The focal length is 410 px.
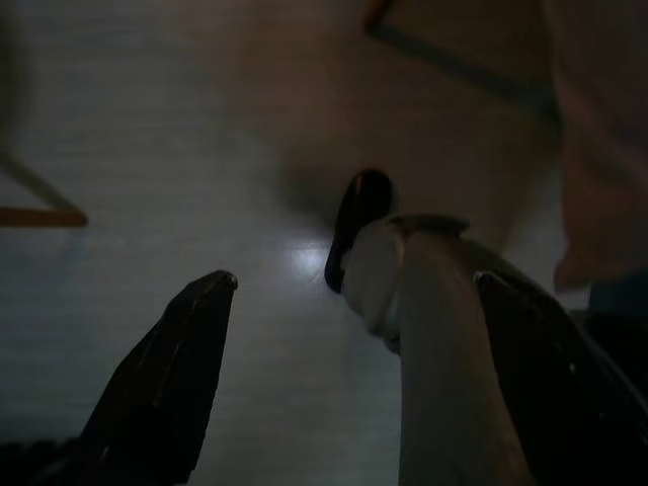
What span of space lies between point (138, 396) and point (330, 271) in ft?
1.738

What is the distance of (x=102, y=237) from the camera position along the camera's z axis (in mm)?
601

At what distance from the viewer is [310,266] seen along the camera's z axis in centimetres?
62.2

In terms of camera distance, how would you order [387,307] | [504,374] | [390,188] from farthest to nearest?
[390,188] > [387,307] > [504,374]

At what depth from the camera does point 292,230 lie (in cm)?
61.7

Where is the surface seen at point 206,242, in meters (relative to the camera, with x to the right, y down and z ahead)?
(-0.178, 0.001, 0.609)

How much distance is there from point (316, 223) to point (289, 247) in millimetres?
56

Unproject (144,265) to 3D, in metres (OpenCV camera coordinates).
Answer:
(-0.270, 0.036, 0.610)

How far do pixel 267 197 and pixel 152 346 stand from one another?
1.758 ft

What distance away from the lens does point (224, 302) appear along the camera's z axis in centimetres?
10.0

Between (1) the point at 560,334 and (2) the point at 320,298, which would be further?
(2) the point at 320,298

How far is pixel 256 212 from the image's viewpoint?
0.604m

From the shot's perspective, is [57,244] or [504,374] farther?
[57,244]

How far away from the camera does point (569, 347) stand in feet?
0.240

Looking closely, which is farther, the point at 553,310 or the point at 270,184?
the point at 270,184

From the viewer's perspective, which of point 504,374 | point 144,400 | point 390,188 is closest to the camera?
point 144,400

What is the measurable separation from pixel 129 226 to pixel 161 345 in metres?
0.581

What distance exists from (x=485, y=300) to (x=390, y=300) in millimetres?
187

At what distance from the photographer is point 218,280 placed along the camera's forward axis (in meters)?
0.098

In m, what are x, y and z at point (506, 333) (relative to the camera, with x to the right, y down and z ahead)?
(0.040, 0.021, 0.092)

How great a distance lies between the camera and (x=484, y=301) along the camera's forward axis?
4.15 inches

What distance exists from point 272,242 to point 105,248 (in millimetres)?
246

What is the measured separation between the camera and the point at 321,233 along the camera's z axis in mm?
615
